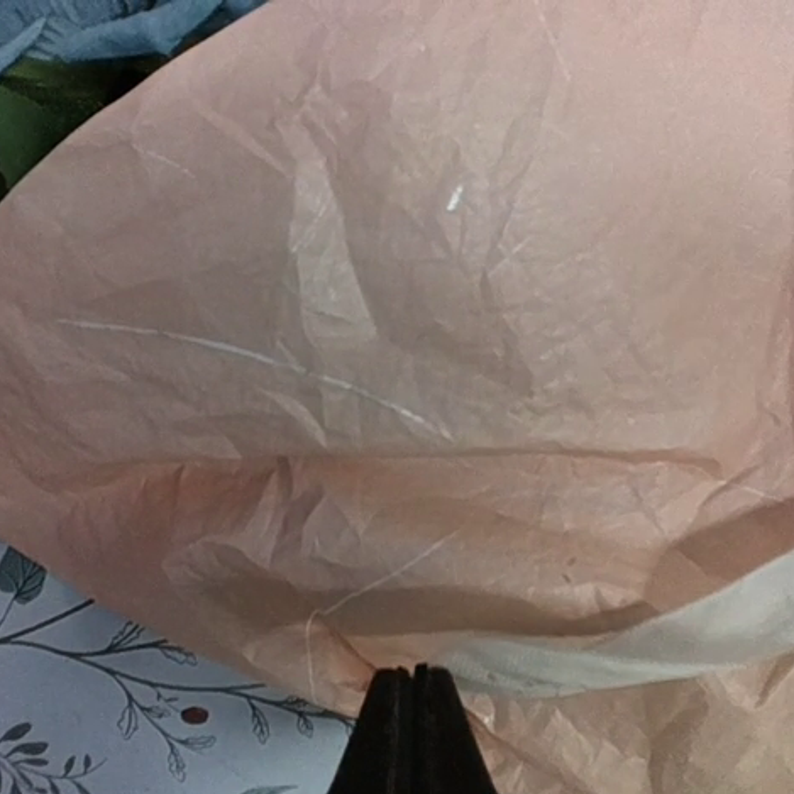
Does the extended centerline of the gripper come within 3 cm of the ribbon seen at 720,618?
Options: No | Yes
No
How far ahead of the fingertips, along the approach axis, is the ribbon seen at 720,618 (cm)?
1.2 cm
